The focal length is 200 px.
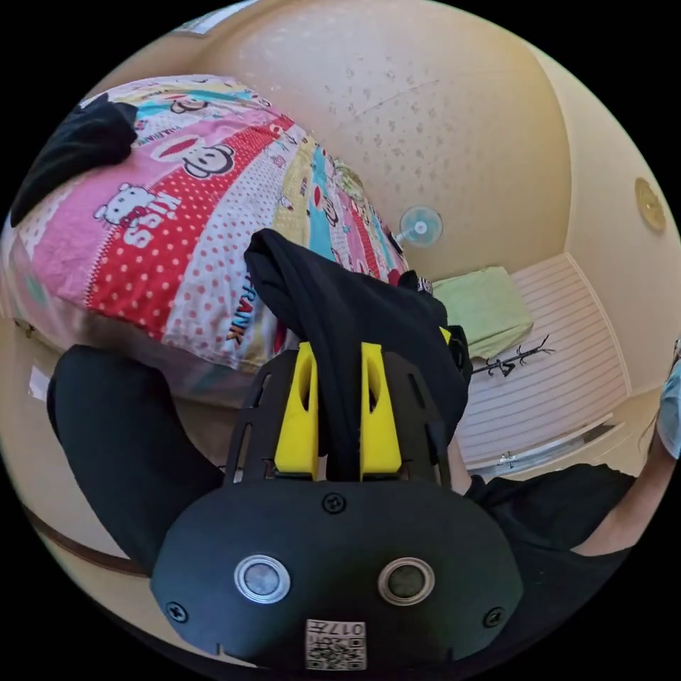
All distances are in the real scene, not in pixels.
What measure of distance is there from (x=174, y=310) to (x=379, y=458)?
241 millimetres

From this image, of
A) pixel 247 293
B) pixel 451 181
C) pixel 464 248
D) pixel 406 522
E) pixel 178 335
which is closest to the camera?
pixel 406 522

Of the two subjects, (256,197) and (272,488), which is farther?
(256,197)

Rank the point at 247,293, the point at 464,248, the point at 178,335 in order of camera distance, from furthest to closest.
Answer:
the point at 464,248, the point at 247,293, the point at 178,335

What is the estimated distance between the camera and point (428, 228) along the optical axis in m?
1.388

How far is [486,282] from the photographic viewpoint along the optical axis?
1.981 meters

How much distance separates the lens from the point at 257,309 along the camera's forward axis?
25.5cm

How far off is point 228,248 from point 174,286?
10.0 centimetres

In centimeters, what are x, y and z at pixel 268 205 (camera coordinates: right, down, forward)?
(-16.1, -29.8, 34.3)

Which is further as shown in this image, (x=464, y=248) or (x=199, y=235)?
(x=464, y=248)

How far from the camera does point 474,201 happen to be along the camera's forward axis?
1.346 metres

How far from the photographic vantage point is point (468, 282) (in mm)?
2090

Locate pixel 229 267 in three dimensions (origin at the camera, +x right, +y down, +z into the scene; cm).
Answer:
(-15.4, -10.5, 23.1)

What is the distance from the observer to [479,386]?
2.180 meters

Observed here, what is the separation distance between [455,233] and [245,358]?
7.438 feet

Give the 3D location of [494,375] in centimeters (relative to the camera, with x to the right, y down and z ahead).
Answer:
(188.2, 36.4, 207.3)

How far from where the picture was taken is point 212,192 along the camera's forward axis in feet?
0.753

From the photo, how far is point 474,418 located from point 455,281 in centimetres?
174.6

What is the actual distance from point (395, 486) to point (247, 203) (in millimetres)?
439

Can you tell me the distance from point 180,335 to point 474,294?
101.99 inches

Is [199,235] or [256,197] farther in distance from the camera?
[256,197]

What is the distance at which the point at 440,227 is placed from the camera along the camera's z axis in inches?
53.70

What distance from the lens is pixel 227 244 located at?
0.235 metres
